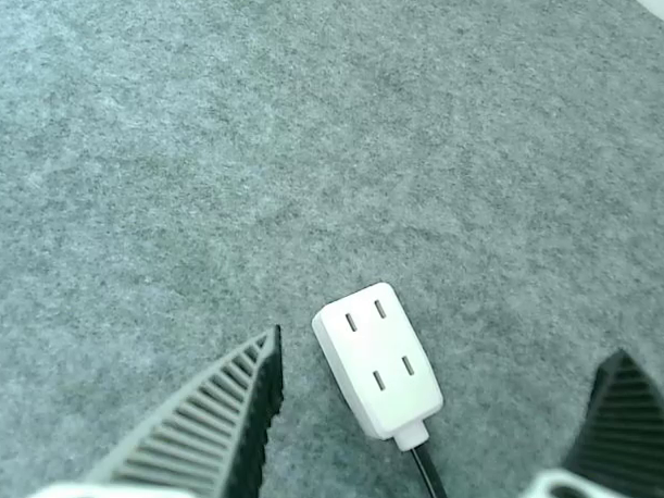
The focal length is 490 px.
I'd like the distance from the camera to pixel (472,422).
approx. 16.1cm
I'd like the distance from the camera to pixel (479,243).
approx. 17.4cm
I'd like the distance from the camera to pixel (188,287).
approx. 15.0cm
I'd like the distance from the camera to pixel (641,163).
approx. 20.0cm
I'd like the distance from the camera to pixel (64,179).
approx. 15.0cm
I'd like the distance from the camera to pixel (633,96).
approx. 21.7cm
